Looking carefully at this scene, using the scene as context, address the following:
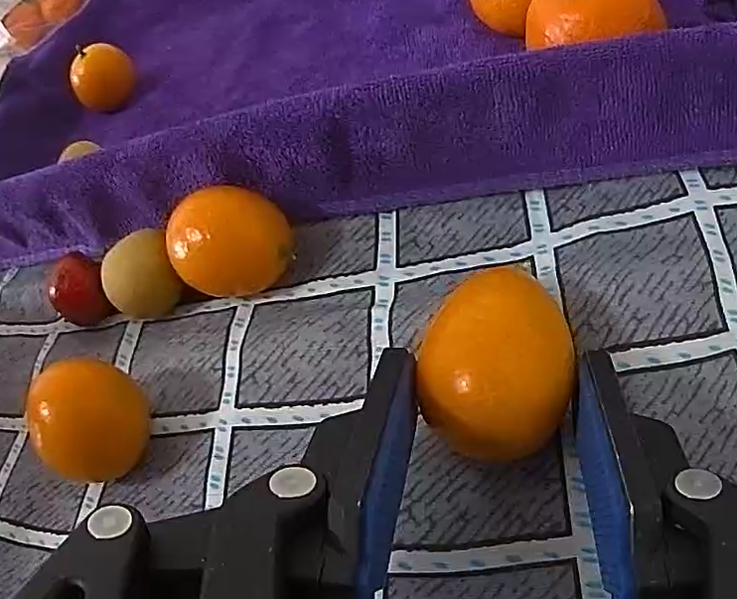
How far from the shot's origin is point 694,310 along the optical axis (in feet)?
0.398

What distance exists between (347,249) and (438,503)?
79 millimetres

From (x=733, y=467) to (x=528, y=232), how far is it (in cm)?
7.9

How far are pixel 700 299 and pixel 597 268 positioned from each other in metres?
0.026

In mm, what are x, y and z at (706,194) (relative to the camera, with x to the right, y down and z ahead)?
(83, -25, 134)

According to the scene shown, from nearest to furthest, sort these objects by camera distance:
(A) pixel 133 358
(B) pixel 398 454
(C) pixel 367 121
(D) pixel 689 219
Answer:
1. (B) pixel 398 454
2. (D) pixel 689 219
3. (C) pixel 367 121
4. (A) pixel 133 358

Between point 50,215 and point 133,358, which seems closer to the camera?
point 133,358

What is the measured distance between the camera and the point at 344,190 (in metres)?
0.170

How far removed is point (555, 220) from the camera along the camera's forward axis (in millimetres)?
151

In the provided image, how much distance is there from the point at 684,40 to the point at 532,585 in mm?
126

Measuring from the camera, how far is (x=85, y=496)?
15.2 cm

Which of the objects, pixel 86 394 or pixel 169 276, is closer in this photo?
pixel 86 394

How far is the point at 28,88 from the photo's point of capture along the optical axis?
262 millimetres

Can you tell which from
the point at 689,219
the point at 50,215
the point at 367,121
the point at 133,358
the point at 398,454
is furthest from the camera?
the point at 50,215

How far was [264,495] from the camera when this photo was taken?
0.267 feet

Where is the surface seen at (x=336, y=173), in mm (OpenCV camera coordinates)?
(-9, -34, 166)

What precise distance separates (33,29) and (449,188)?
43.1 cm

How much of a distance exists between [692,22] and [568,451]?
0.467ft

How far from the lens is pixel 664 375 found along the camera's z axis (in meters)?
0.117

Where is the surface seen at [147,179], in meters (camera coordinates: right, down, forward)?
(-0.070, -0.035, 0.179)

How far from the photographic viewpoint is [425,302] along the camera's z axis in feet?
0.496

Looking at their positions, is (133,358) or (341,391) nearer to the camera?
(341,391)

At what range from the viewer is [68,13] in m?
0.419
